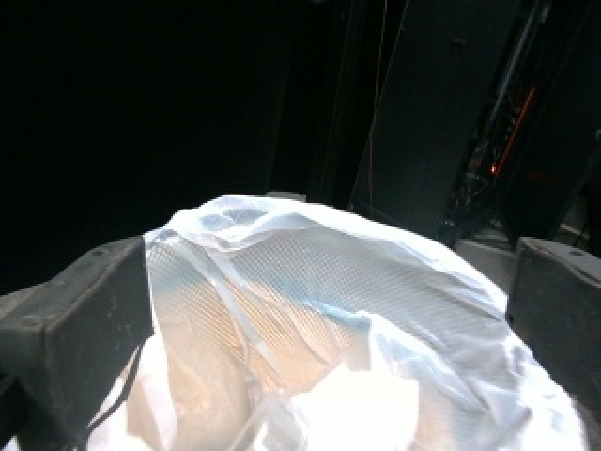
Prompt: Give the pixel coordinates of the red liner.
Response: I don't see a red liner.

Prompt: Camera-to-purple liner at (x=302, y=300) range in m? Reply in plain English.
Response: I'd need a view that shows the purple liner, and this one doesn't.

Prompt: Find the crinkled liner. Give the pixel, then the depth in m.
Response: (x=333, y=309), 0.31 m

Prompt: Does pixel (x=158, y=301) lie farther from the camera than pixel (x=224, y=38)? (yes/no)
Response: no

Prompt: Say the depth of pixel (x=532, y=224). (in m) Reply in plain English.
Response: The range from the camera to pixel (x=532, y=224) is 1.72 m.

